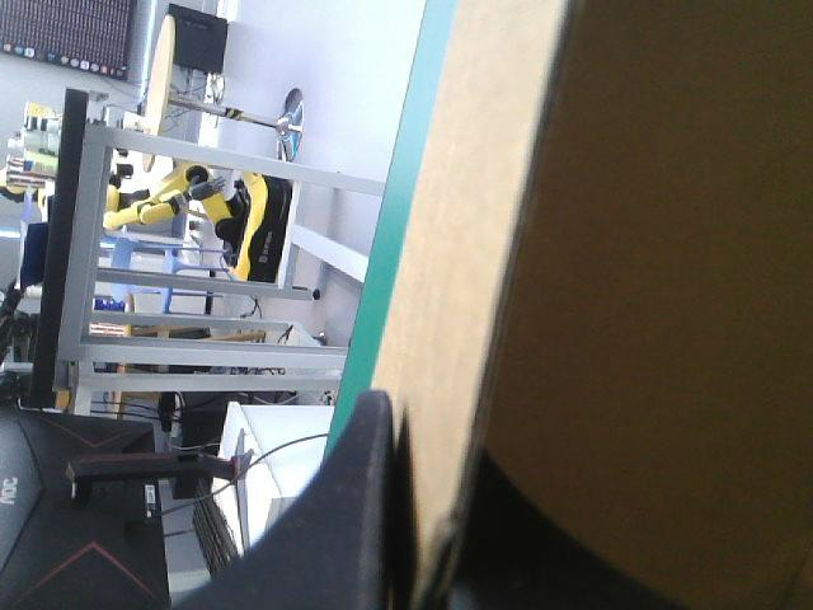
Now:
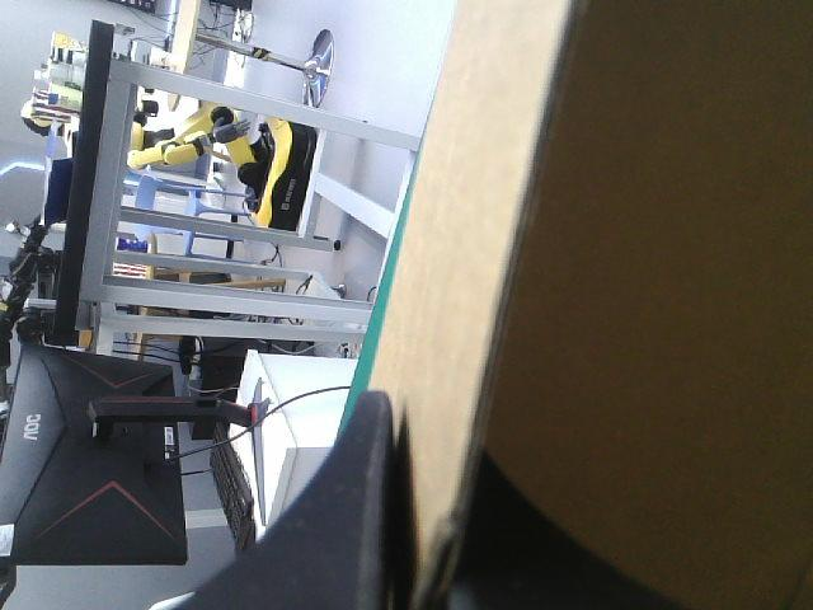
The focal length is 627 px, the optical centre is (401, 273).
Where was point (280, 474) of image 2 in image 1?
[264, 525]
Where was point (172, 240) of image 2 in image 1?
[149, 299]
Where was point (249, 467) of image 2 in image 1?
[233, 520]
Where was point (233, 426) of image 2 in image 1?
[215, 480]
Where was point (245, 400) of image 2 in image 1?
[228, 453]
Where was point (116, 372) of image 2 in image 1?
[95, 432]
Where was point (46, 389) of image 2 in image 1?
[23, 452]
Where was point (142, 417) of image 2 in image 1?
[123, 475]
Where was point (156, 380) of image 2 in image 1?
[137, 437]
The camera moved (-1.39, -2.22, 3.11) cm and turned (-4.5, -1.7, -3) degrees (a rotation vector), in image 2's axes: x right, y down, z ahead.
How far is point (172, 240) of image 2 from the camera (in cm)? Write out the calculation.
Same point in image 1: (149, 299)
Lens distortion: small
Without the rotation = (149, 299) rotated by (4.5, 1.7, 3) degrees = (170, 237)
Parallax in y = 237 - 240 = -3 px, too small to triangulate
Estimated depth ≈ 352.1 cm
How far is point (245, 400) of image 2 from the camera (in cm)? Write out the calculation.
Same point in image 1: (228, 453)
Lens distortion: small
Without the rotation = (228, 453) rotated by (4.5, 1.7, 3) degrees = (243, 391)
Parallax in y = 391 - 400 = -9 px, too small to triangulate
Estimated depth ≈ 202.2 cm
